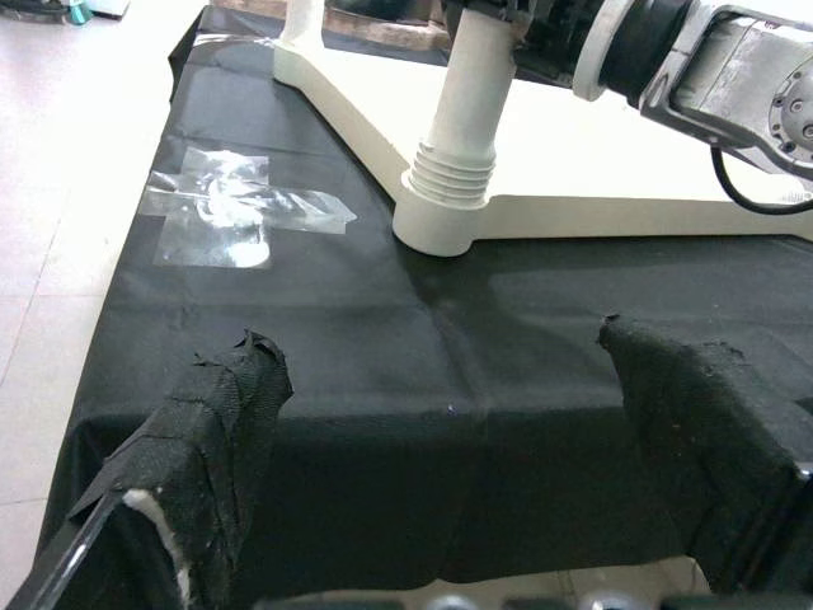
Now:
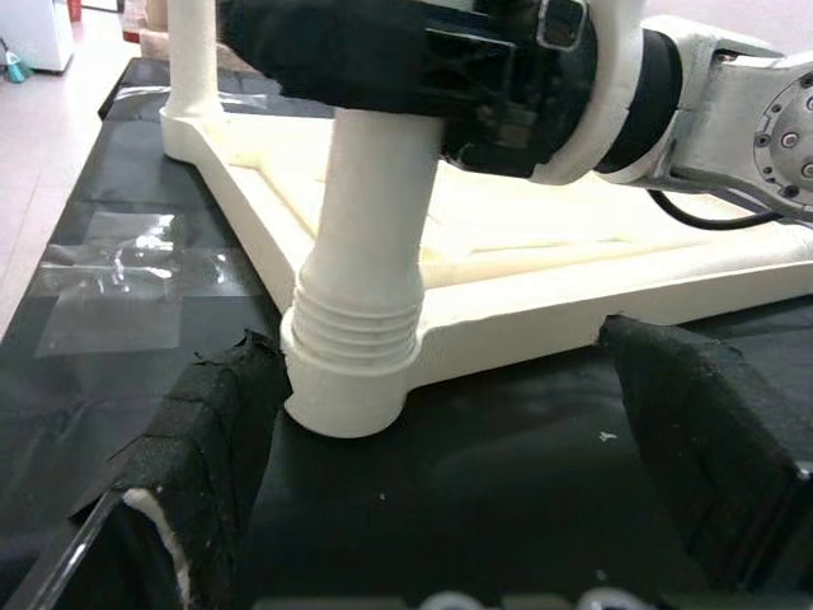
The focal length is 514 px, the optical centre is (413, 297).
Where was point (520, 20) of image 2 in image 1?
out of view
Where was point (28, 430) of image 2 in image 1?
[155, 320]
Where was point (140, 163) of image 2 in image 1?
[222, 105]
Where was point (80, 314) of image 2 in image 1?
[185, 232]
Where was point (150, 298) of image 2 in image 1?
[242, 224]
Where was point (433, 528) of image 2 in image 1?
[490, 436]
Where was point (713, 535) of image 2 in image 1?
on the gripper
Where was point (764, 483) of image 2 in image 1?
on the gripper
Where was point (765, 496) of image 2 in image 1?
on the gripper
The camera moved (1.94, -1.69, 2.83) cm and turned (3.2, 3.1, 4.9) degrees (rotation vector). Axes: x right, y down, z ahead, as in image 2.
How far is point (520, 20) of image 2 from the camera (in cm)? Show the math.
Same point in image 1: out of view, so can't triangulate
Estimated depth: about 12.9 cm
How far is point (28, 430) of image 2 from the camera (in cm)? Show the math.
Same point in image 1: (155, 320)
Lens distortion: small
Without the rotation = (155, 320) rotated by (-3.2, -3.1, -4.9) degrees = (122, 374)
Disparity in x = 122 - 28 = 94 px
Pixels from centre = 122 - 413 = -291 px
Depth = (focal length * move right - pixels from centre * move ahead) / disparity = (514 * 1.94 - (-291) * 2.83) / 94 = (997.16 - (-823.53)) / 94 = 1820.69 / 94 = 19.4 cm
